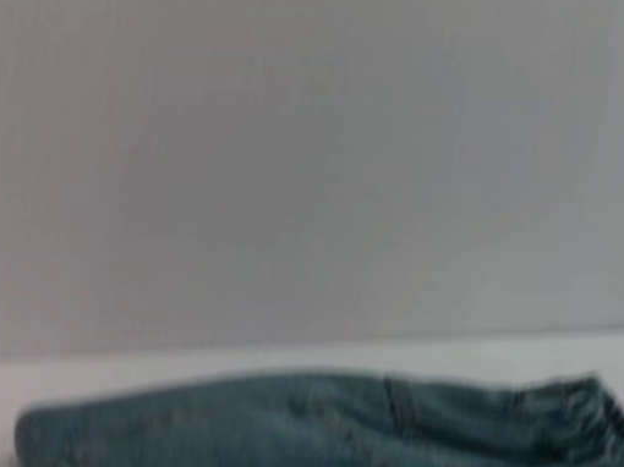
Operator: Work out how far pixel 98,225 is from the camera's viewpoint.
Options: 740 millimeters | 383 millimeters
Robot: 383 millimeters
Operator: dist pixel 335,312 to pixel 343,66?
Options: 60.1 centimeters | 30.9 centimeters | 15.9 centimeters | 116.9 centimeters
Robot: 15.9 centimeters
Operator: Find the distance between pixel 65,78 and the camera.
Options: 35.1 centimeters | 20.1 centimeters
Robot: 35.1 centimeters
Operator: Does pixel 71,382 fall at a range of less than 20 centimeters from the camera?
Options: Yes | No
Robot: No
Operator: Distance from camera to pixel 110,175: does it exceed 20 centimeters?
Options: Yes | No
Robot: Yes
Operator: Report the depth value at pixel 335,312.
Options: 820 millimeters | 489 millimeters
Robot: 489 millimeters
